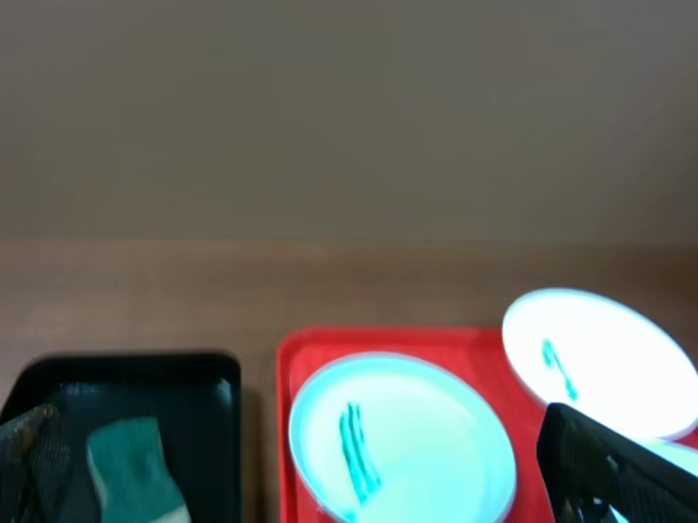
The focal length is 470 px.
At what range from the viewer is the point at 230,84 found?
53.2cm

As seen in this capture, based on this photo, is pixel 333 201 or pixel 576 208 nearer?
pixel 333 201

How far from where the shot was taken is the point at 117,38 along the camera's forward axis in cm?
48.0

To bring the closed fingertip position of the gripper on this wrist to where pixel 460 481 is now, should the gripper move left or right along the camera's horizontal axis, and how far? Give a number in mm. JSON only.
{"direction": "right", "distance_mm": 98}

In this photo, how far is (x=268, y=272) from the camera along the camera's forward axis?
0.604m

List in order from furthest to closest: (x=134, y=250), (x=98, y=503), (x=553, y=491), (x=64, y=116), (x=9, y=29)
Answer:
(x=134, y=250) → (x=64, y=116) → (x=9, y=29) → (x=98, y=503) → (x=553, y=491)

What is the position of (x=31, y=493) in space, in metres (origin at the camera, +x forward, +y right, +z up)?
(0.078, -0.057, -0.041)

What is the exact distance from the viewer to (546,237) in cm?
75.3

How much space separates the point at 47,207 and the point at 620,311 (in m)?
0.697

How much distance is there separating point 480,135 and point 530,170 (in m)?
0.099

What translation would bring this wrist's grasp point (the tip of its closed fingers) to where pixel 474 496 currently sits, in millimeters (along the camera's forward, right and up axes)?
(284, 107, -150)

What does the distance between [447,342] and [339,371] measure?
13.8 centimetres

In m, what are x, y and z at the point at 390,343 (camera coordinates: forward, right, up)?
(0.514, 0.043, -0.088)

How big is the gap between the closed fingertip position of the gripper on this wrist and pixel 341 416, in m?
0.344

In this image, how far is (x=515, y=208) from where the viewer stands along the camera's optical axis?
70.9 centimetres

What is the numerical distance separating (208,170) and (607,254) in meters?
0.602

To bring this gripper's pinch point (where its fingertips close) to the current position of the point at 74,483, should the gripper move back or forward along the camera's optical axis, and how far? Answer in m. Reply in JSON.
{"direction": "forward", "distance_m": 0.241}

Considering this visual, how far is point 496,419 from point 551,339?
15.8cm

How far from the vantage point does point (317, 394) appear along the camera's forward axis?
42.8 cm

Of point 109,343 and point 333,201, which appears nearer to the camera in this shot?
point 109,343

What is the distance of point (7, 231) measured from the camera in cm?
57.6

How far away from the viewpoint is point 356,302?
0.574 metres

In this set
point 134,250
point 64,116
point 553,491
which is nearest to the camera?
point 553,491

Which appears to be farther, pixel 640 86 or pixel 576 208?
pixel 576 208

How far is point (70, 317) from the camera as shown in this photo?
19.16 inches

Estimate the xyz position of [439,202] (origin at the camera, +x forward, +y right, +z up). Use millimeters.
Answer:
(679, 125, 83)

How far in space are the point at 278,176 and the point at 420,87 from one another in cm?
20.6
